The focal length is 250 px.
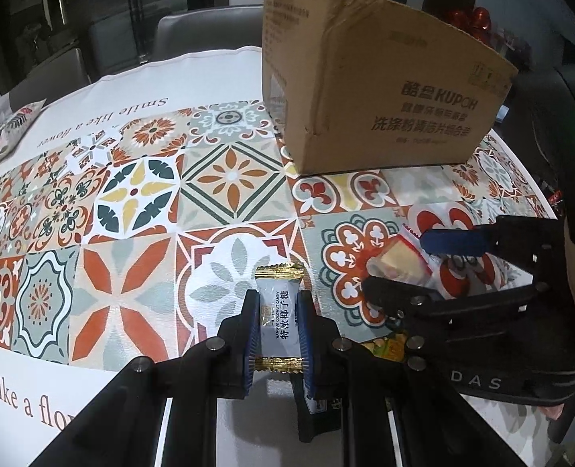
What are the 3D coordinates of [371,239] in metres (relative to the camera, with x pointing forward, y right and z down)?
(0.179, 0.063, 0.004)

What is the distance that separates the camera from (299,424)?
107 millimetres

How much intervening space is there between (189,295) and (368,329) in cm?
11.7

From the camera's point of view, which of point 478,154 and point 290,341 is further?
point 478,154

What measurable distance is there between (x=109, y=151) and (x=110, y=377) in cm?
24.1

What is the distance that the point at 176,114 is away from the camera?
0.262m

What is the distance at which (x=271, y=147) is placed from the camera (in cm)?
22.9

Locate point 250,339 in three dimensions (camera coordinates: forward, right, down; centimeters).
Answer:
(8.4, -1.3, 3.9)

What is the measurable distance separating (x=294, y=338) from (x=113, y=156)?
263 millimetres

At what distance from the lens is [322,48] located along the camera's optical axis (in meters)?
0.111

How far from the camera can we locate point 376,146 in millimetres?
191

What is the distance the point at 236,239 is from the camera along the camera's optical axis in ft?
0.562

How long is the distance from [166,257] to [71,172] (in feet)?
0.655

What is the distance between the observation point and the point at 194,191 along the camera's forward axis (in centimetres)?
19.3

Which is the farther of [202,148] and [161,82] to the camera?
[161,82]

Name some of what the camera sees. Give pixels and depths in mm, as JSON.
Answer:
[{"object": "patterned tablecloth", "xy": [140, 203], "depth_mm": 183}, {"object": "tall cardboard box", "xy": [381, 83], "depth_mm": 136}, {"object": "white coconut candy", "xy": [276, 316], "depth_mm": 115}]

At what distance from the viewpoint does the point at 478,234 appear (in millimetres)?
129

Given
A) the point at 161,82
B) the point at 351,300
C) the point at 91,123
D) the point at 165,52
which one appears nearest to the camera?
the point at 351,300
